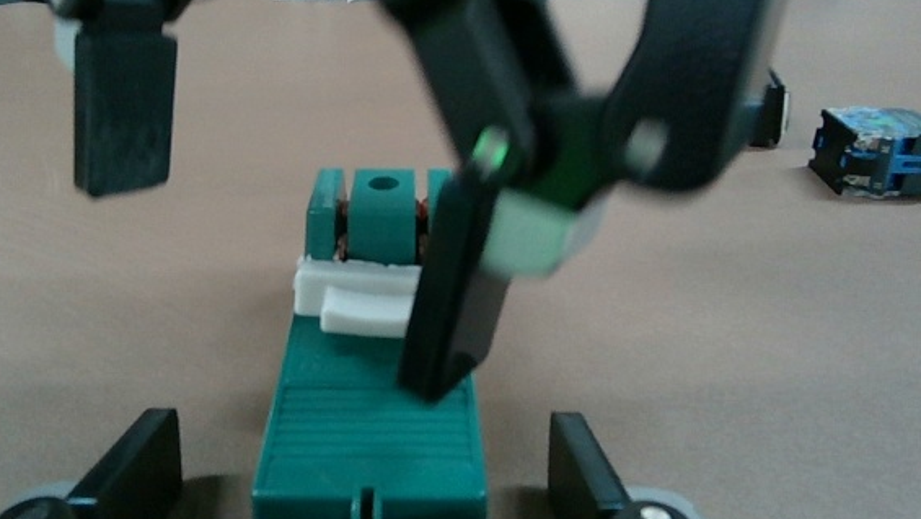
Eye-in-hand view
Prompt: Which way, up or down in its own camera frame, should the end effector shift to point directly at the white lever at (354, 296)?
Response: That's a move up.

